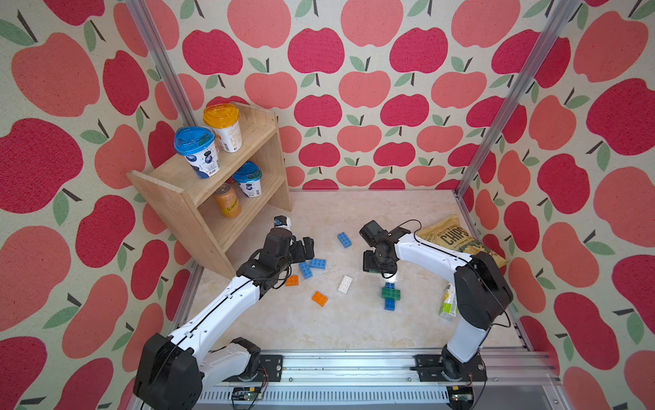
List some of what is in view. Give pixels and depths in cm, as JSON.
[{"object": "blue lid yogurt cup", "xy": [200, 149], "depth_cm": 59.6}, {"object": "white lego brick", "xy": [344, 287], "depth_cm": 91.1}, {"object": "orange lid yogurt cup", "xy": [223, 117], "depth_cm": 66.3}, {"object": "aluminium base rail", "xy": [515, 386], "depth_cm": 74.8}, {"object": "small blue lid cup", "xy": [248, 176], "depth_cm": 84.9}, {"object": "orange drink can", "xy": [228, 202], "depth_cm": 79.9}]
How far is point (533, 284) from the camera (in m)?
0.81
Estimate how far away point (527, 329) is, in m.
0.87
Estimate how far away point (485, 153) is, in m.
1.07
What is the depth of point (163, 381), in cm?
42.1
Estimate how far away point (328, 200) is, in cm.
119.5
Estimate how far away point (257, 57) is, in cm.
82.7
